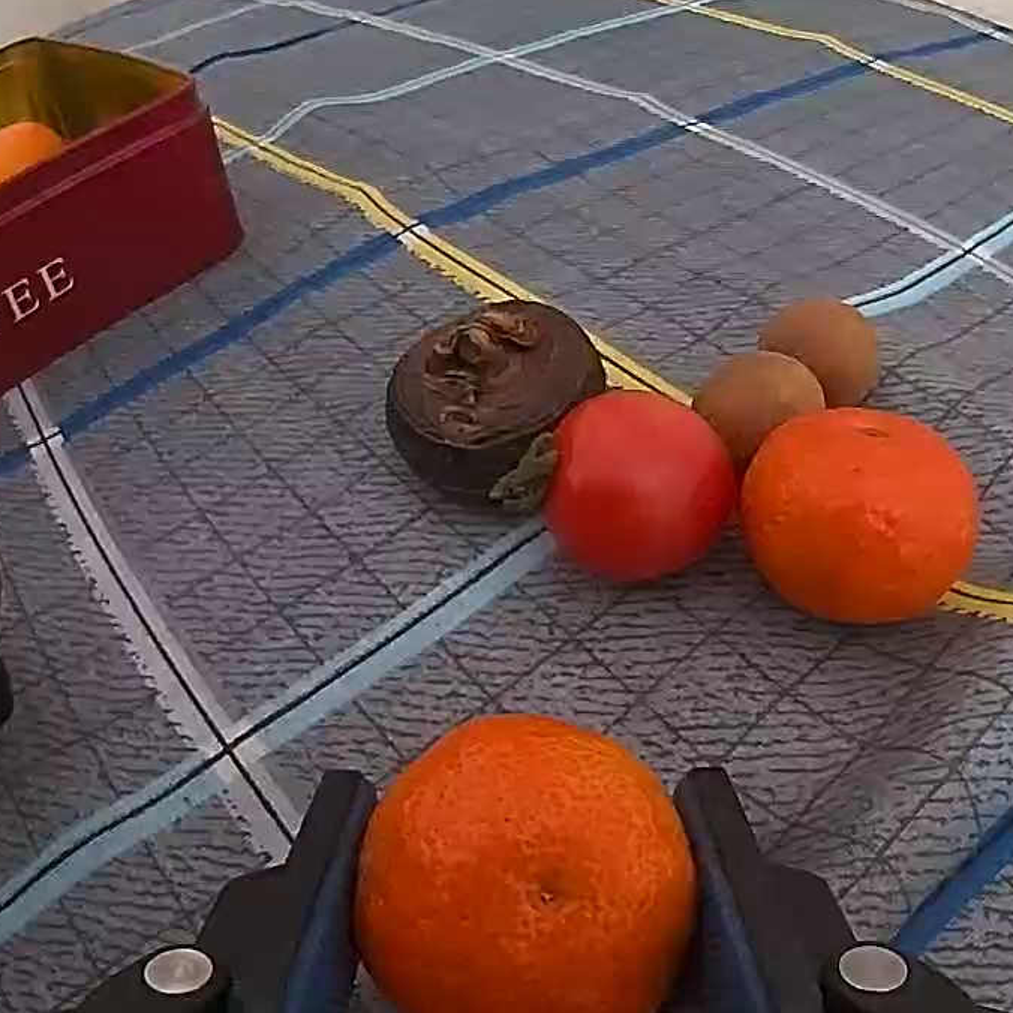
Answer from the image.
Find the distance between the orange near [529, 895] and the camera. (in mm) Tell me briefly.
From where the picture was taken, the orange near [529, 895] is about 90 millimetres away.
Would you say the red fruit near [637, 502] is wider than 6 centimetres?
no
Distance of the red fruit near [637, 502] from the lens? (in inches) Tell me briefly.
In this image, the depth of the red fruit near [637, 502] is roughly 5.5 inches.
